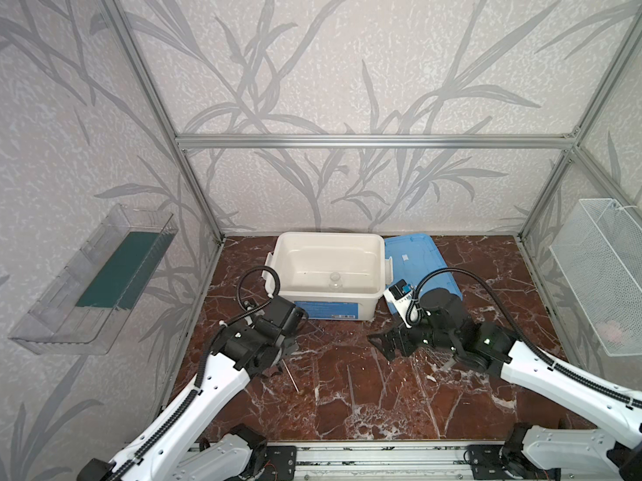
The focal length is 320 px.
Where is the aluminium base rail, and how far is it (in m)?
(442, 465), 0.786 m
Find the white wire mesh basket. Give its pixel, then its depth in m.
(635, 299), 0.642 m
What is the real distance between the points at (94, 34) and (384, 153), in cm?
75.1
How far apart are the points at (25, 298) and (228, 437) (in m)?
0.433
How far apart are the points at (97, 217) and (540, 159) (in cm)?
123.8
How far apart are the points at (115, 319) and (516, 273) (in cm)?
114.3
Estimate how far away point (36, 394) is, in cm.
57.6
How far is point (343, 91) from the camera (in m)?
0.875
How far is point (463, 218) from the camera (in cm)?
123.2
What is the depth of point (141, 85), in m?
0.821
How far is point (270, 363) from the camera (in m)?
0.545
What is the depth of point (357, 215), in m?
1.221
